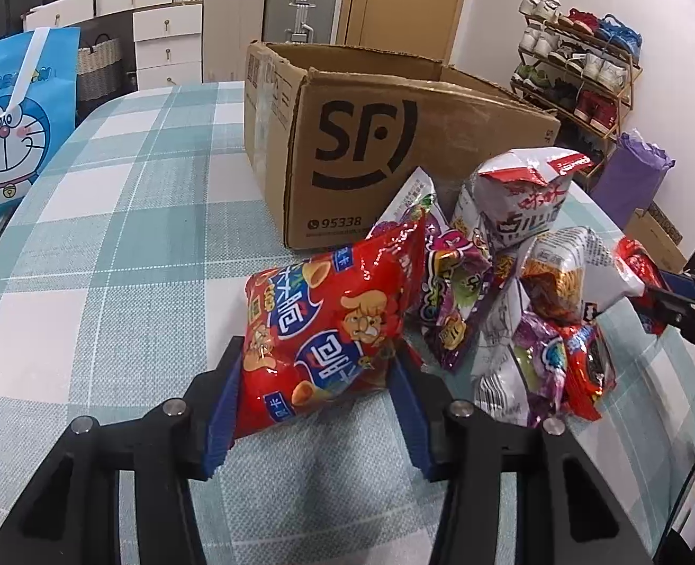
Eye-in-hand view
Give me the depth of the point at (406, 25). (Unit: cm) 182.9 centimetres
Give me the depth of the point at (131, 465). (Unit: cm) 5.9 centimetres
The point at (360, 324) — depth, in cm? 10.0 centimetres
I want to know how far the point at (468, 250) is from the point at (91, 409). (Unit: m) 0.201 metres
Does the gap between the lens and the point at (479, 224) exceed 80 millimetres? yep
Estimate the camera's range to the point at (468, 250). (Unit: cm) 15.6 centimetres
